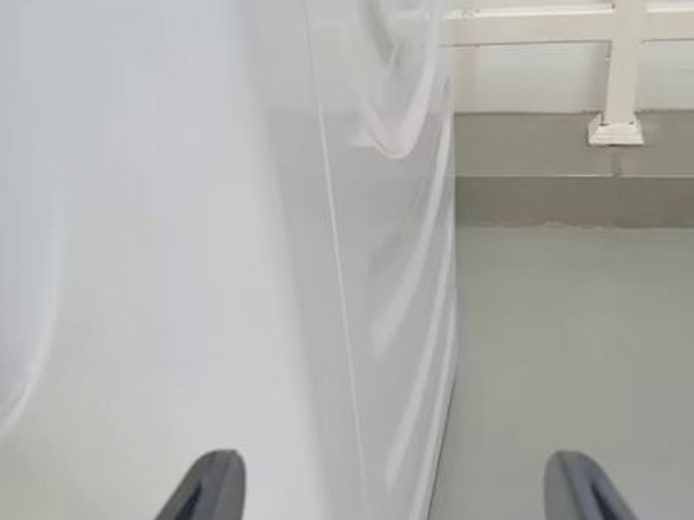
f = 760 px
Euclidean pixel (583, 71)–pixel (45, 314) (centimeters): 103.1
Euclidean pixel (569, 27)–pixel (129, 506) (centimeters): 94.8
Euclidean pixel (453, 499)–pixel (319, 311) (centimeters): 41.1
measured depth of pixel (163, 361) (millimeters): 283
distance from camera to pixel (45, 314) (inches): 11.4
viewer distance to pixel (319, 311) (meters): 0.283
